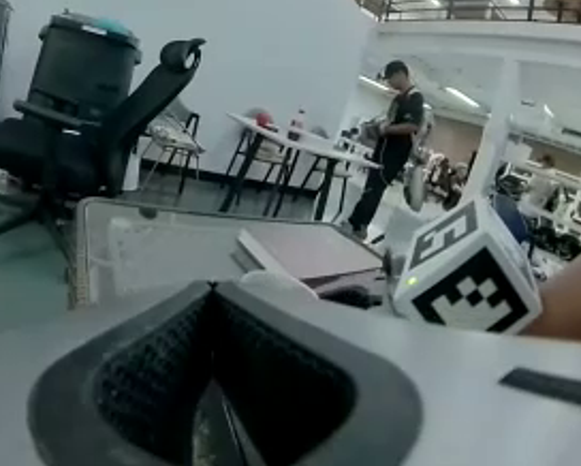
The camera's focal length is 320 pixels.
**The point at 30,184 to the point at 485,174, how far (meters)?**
Close to 4.552 m.

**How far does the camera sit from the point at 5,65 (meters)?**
It's about 1.419 m away.

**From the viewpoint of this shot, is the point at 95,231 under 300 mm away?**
nope

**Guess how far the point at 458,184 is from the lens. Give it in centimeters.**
The camera is 677.3 cm from the point at 458,184.

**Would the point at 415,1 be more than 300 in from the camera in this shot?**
nope

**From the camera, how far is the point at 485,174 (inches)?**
153.3 in.

